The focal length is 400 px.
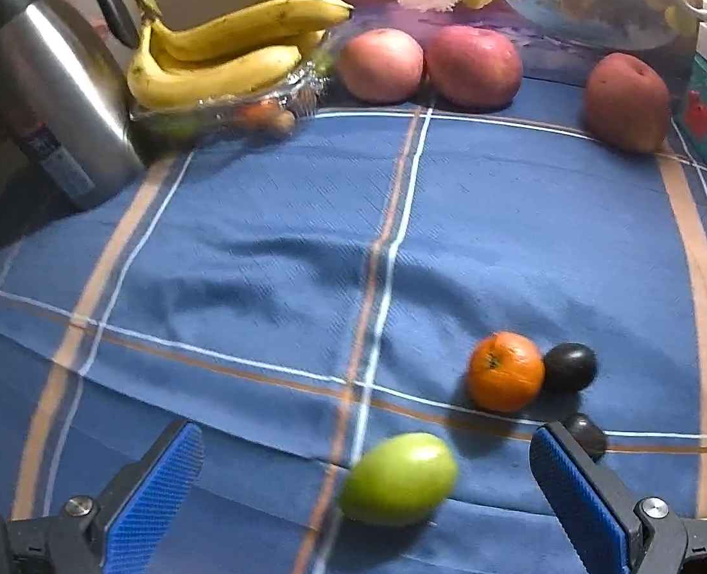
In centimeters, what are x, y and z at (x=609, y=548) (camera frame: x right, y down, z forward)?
(5.3, 5.4, 5.6)

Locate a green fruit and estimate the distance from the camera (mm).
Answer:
[399,478], 144 mm

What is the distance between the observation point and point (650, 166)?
23.5 cm

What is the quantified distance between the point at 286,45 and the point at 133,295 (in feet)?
0.775

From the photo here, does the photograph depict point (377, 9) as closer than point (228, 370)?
No

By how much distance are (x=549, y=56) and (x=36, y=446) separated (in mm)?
551

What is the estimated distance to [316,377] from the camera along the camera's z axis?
0.206 m

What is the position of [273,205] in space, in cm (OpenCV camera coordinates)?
(-5.8, -5.9, 27.6)

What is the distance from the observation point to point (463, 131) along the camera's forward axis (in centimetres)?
28.0

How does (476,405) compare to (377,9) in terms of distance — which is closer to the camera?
(476,405)

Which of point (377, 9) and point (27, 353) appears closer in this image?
point (27, 353)

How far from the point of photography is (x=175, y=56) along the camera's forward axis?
0.300 metres

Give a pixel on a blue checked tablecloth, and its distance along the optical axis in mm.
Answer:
(261, 214), 274 mm

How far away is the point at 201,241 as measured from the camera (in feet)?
0.893

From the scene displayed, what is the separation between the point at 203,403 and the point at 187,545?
8.4cm

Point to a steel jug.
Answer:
(49, 92)

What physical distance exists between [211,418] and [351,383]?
8.3 cm

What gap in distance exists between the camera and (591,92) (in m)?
0.239

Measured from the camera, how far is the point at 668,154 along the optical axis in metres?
0.240

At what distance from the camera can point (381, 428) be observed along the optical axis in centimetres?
18.6
